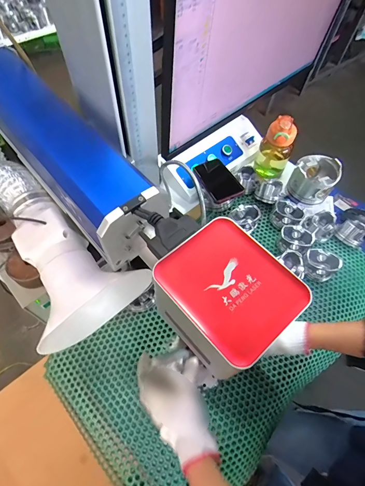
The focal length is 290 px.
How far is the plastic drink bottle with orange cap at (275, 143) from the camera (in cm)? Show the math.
Edge pixels: (287, 114), (264, 180)
Real size ≈ 19.4 cm
Size in the image = √((287 - 264)² + (180 - 114)²) = 70 px
Depth = focal length × real size / size in the image = 290 × 19.4 / 70 = 80.4 cm
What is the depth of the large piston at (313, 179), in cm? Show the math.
Edge pixels: (288, 179), (340, 178)
Real size ≈ 14.0 cm
Size in the image = √((340 - 288)² + (179 - 178)²) = 52 px
Depth = focal length × real size / size in the image = 290 × 14.0 / 52 = 78.1 cm
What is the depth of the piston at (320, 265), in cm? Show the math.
Edge pixels: (303, 264), (342, 264)
Real size ≈ 8.9 cm
Size in the image = 342 - 303 = 39 px
Depth = focal length × real size / size in the image = 290 × 8.9 / 39 = 66.2 cm
